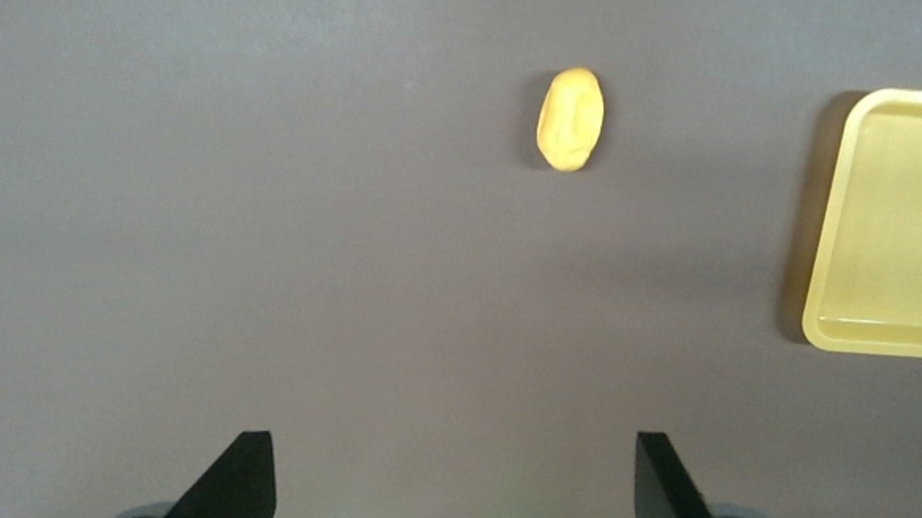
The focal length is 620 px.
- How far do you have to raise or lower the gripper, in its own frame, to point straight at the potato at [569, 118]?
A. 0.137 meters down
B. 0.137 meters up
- B. 0.137 meters up
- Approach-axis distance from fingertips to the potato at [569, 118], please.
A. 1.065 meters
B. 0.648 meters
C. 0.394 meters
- C. 0.394 meters
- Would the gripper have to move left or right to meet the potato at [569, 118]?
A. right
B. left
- A. right
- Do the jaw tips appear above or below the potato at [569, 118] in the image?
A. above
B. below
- B. below
